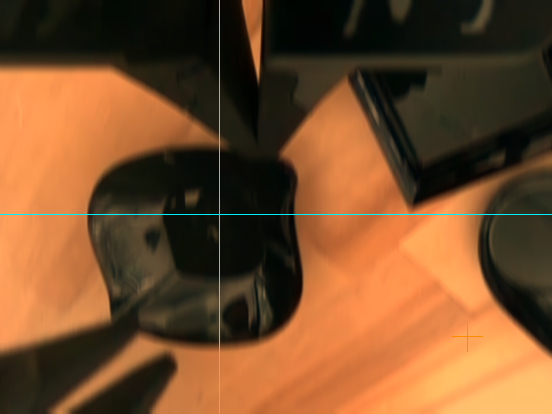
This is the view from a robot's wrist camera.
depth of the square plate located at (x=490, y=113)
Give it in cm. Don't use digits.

twelve centimetres

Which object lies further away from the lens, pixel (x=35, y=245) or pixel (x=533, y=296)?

pixel (x=35, y=245)

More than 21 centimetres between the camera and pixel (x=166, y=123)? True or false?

false

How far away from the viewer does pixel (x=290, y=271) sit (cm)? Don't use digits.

fourteen centimetres

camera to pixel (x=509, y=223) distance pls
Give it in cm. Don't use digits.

thirteen centimetres

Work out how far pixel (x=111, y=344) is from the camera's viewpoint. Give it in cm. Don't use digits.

fourteen centimetres

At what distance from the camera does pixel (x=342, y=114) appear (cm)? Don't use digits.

thirteen centimetres

